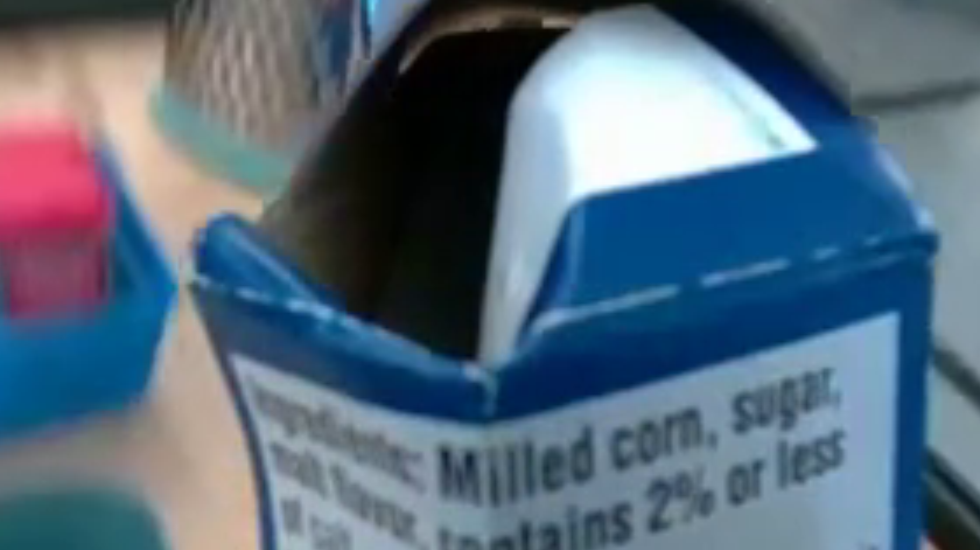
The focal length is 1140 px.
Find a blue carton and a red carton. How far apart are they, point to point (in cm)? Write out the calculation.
Blue carton: at (593, 530), depth ≈ 5.0 cm
Red carton: at (26, 166), depth ≈ 39.8 cm
Offset across the image ≈ 18.0 cm
Depth offset = 39.8 - 5.0 = 34.8 cm
Distance = sqrt(offset across the image^2 + depth offset^2) = sqrt(18.0^2 + 34.8^2) = 39.2 cm
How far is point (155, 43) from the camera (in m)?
0.651
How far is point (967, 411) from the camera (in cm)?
191.7
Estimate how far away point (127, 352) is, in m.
0.411
